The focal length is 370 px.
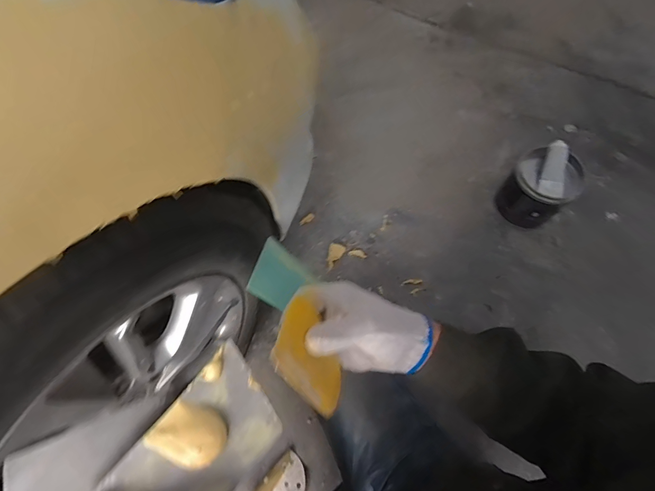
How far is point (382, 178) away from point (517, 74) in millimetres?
526

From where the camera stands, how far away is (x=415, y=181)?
1.055 m

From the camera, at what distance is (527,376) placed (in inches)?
14.13

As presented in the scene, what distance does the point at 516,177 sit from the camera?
2.758 ft

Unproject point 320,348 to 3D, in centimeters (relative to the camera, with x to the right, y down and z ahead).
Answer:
(-0.5, 8.4, 29.7)

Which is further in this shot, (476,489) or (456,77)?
(456,77)

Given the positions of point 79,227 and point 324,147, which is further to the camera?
point 324,147

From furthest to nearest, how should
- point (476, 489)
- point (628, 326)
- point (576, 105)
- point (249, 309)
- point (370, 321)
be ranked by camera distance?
1. point (576, 105)
2. point (628, 326)
3. point (249, 309)
4. point (476, 489)
5. point (370, 321)

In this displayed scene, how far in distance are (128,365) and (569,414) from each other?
48.9cm

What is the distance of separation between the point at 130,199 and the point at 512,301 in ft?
2.860

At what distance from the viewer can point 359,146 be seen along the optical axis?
1067 mm

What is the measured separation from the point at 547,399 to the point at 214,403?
301 mm

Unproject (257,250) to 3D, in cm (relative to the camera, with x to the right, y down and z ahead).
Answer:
(-12.2, 0.9, 64.1)

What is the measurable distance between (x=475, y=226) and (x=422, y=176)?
20.7cm

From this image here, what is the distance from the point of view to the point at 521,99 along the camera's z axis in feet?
3.655

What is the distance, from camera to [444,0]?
1.295m

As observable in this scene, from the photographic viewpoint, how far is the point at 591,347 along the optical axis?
835 millimetres

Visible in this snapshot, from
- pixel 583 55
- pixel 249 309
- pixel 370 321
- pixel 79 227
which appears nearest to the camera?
pixel 79 227

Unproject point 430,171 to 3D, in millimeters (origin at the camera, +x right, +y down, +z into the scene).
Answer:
(291, -209, 1038)

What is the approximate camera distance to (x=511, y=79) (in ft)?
3.623

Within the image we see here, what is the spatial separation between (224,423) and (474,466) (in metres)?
0.375

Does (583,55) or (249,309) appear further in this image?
(583,55)

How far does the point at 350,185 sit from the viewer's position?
108.4 cm
